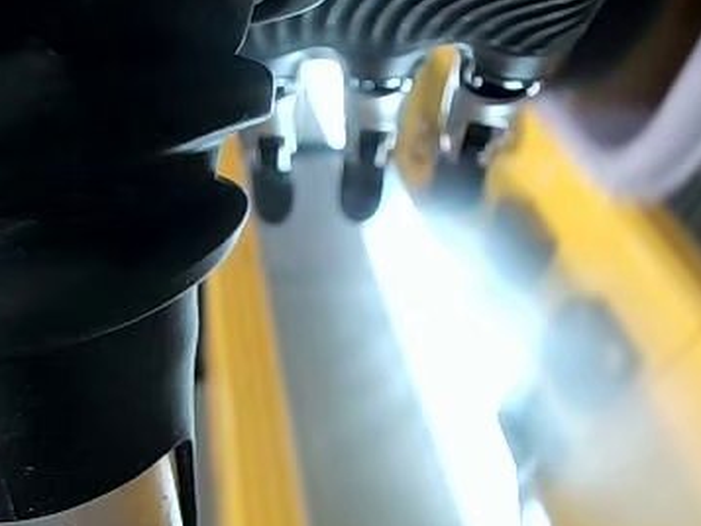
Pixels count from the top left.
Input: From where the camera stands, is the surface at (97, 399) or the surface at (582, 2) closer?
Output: the surface at (97, 399)
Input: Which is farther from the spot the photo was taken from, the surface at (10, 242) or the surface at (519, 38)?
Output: the surface at (519, 38)
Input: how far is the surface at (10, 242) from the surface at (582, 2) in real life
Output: 4.2 in
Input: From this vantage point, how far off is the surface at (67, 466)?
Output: 2.9 in
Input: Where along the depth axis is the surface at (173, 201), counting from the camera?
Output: 2.8 in
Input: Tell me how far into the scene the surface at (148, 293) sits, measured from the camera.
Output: 2.6 in
